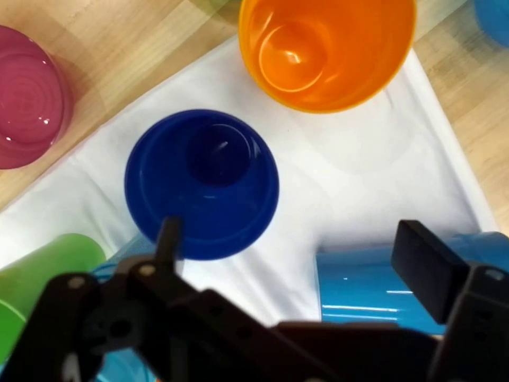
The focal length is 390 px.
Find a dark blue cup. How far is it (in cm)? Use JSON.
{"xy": [204, 212], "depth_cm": 26.9}
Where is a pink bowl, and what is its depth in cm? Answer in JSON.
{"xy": [0, 95], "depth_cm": 37.4}
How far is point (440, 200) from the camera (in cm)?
36.3
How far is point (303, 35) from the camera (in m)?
0.338
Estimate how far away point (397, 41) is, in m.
0.208
